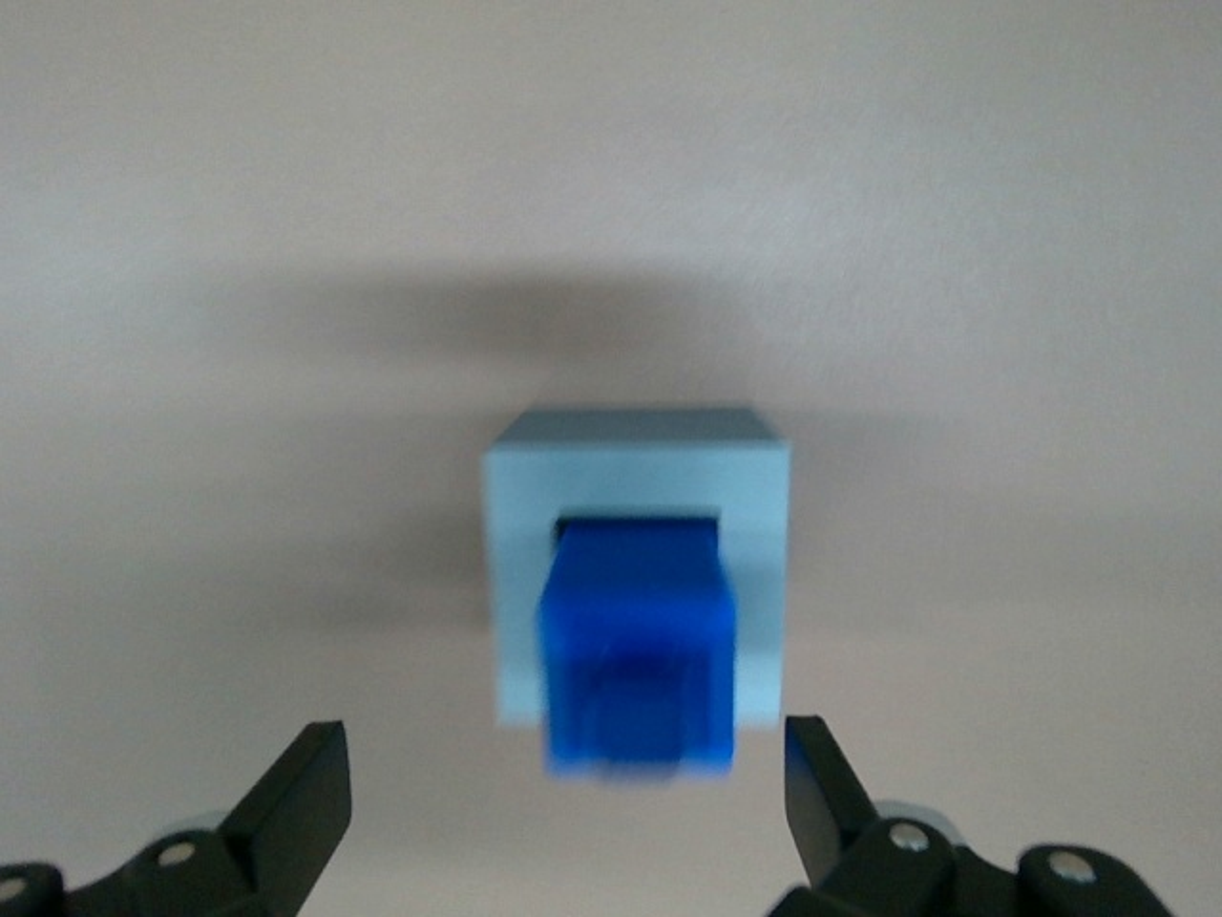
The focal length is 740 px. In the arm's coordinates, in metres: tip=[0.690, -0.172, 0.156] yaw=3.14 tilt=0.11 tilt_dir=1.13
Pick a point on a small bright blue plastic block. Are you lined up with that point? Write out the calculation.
Small bright blue plastic block: at (638, 600)
Where the gripper would land: (582, 666)
Gap right in the image ≈ 0.013 m
Gap up in the image ≈ 0.015 m
Image right, in the arm's axes = (cos(yaw), sin(yaw)) = (cos(3.14), sin(3.14)) = (-1.000, 0.002)
Image up, in the arm's axes = (-sin(yaw), cos(yaw)) = (-0.002, -1.000)
Move = gap right × image right + gap up × image up = 0.013 × (-1.000, 0.002) + 0.015 × (-0.002, -1.000) = (-0.013, -0.015) m
Goal = tip + move = (0.690, -0.172) + (-0.013, -0.015) = (0.677, -0.187) m
Length of the move = √((-0.013)² + (-0.015)²) = 0.01985 m
Lined up (within 0.02 m)? 0.01985 < 0.02, so yes
